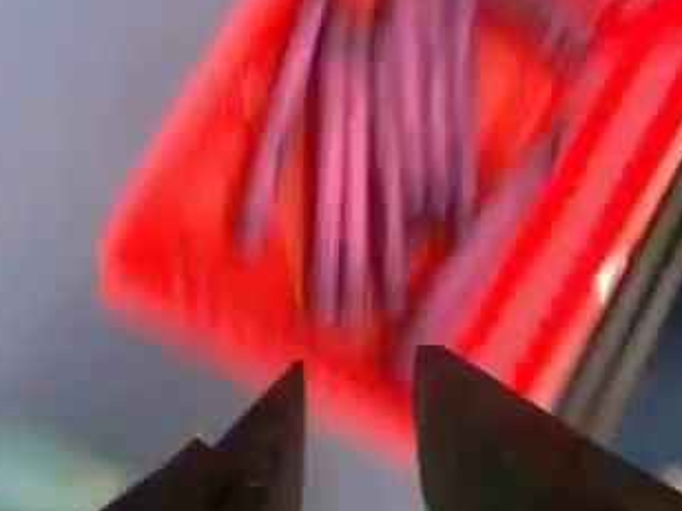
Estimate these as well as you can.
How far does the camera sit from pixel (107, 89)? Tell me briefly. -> Roughly 19.8 cm.
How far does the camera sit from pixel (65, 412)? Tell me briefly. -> Roughly 20.1 cm.
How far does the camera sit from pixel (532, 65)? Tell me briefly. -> Roughly 23.6 cm.
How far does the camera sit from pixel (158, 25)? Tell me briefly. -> Roughly 20.1 cm.
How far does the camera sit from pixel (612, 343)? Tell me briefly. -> Roughly 26.0 cm.
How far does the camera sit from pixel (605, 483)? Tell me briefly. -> Roughly 6.7 cm.
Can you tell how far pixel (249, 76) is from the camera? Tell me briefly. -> Approximately 20.5 cm.
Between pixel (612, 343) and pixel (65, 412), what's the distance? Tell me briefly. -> Around 18.4 cm.
